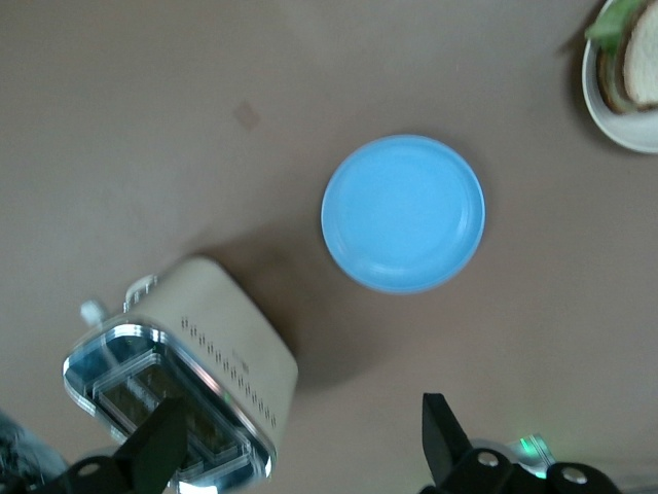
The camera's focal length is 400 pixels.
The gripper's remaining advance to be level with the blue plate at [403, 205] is 34cm.
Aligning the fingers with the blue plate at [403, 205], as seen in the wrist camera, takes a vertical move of 9cm up.
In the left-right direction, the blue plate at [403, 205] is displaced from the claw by 10cm to the right.
